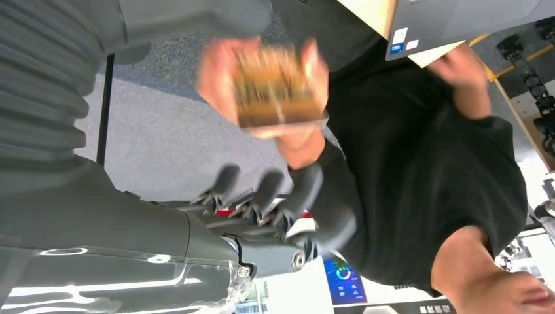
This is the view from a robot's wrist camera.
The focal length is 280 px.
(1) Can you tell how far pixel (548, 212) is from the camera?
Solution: 160 centimeters
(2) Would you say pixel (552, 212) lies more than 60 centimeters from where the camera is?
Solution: yep
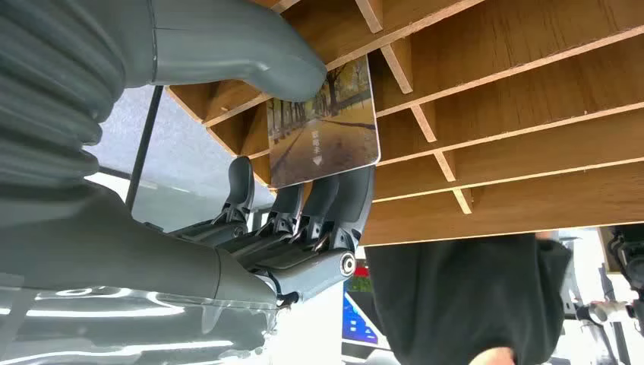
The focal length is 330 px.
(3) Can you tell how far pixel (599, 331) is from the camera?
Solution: 171 centimeters
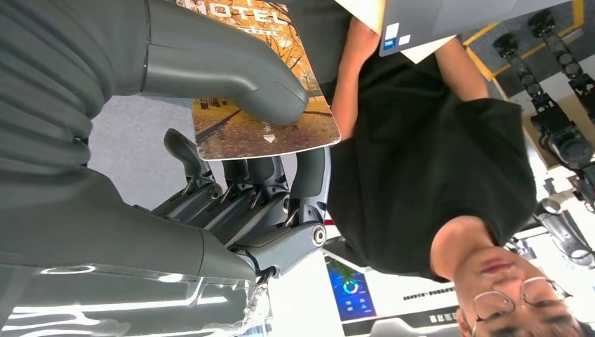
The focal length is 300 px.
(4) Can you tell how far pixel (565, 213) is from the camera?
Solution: 171 centimeters
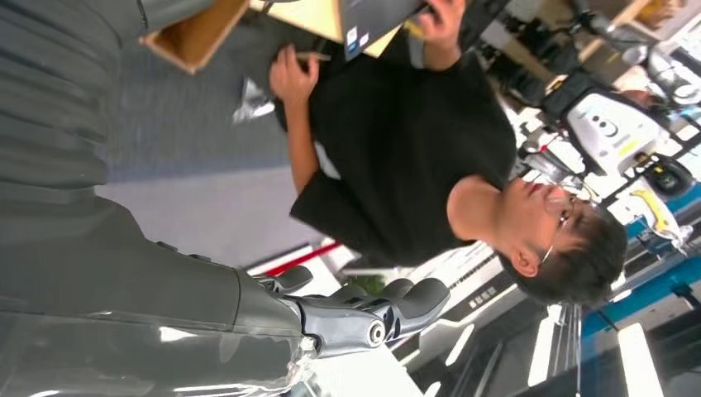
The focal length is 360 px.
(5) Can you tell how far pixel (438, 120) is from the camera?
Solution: 73 centimeters
